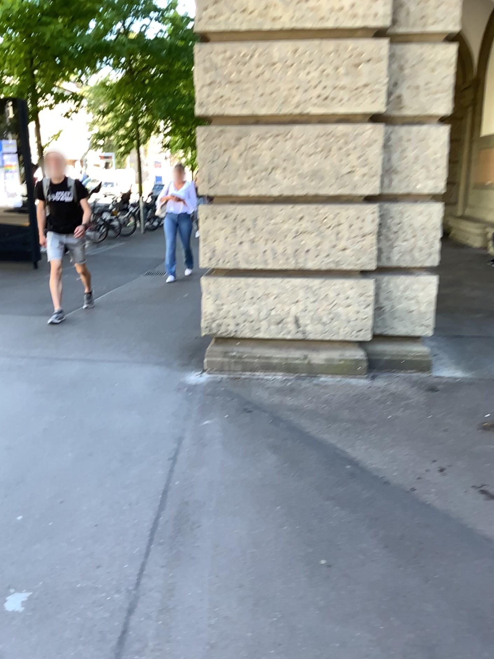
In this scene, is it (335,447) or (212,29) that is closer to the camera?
(335,447)

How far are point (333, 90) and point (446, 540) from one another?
2753 millimetres

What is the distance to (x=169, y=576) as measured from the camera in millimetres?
2047

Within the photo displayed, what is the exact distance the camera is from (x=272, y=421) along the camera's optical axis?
3.40m

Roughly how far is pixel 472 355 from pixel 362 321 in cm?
117

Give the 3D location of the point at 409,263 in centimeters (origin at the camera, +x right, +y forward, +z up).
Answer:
(116, 399, 47)

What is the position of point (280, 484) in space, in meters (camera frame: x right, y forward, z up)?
(0.16, 2.67, -0.74)

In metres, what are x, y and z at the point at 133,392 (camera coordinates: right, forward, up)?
(-0.77, 3.81, -0.43)

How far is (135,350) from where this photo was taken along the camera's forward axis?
4.74 meters

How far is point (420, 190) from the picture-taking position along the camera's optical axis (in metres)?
3.88

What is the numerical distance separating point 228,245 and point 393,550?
236cm

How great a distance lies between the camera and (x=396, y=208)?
12.8 ft

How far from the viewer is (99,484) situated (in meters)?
2.64

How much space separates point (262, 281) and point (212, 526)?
2.02 m

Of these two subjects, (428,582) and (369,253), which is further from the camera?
(369,253)

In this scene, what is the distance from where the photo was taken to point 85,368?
4.25m

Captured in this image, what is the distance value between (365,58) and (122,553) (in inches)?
126

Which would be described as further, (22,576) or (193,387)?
(193,387)

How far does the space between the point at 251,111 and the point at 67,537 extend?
110 inches

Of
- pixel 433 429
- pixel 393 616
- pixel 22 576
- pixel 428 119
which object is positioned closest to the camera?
pixel 393 616

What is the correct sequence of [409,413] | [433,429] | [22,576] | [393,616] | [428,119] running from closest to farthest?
[393,616] → [22,576] → [433,429] → [409,413] → [428,119]

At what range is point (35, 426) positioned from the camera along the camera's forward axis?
3242mm

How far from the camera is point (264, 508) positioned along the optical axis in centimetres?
247
